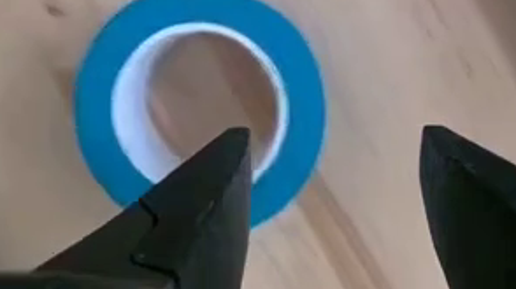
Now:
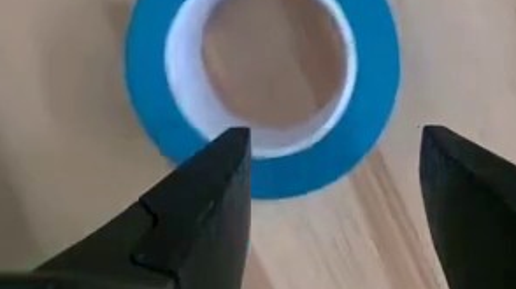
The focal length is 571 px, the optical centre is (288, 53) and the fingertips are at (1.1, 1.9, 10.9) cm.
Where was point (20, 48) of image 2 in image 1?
out of view
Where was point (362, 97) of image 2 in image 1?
[296, 128]
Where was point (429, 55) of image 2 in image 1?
[353, 82]
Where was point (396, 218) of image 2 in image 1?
[343, 230]
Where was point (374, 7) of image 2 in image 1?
[296, 49]
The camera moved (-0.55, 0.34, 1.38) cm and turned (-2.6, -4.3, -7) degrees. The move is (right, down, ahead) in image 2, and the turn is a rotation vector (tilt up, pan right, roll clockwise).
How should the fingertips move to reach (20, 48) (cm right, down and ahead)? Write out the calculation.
Same point in image 1: out of view, so can't triangulate
Estimated depth ≈ 15.1 cm
Right of the camera = (x − centre x) × depth ÷ focal length = (20 − 288) × 15.1 ÷ 571 = -7.1 cm
Down from the camera = (y − centre y) × depth ÷ focal length = (48 − 53) × 15.1 ÷ 571 = -0.1 cm
Offset = (right, down, depth) − fingertips = (-7.1, -0.1, 15.1) − (1.1, 1.9, 10.9) = (-8.2, -2.0, 4.2) cm
Would closing now pinch that exact spot? no
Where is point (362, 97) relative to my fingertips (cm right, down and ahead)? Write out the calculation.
Same point in image 1: (296, 128)
Lens distortion: small
Without the rotation = (296, 128) rotated by (2.6, 4.3, 7) degrees = (331, 105)
Parallax in x = 331 − 362 = -31 px
Pixels from centre = 331 − 288 = 43 px
Depth = (focal length × move right − pixels from centre × move ahead) ÷ parallax = (571 × (-0.55) − 43 × 1.38) ÷ (-31) = (-314.05 − 59.34) ÷ (-31) = -373.39 ÷ (-31) = 12.0 cm
Right of the camera = (x − centre x) × depth ÷ focal length = (362 − 288) × 12.0 ÷ 571 = 1.6 cm
Down from the camera = (y − centre y) × depth ÷ focal length = (97 − 53) × 12.0 ÷ 571 = 0.9 cm
Offset = (right, down, depth) − fingertips = (1.6, 0.9, 12.0) − (1.1, 1.9, 10.9) = (0.5, -1.0, 1.1) cm
Would closing now pinch that exact spot? maybe
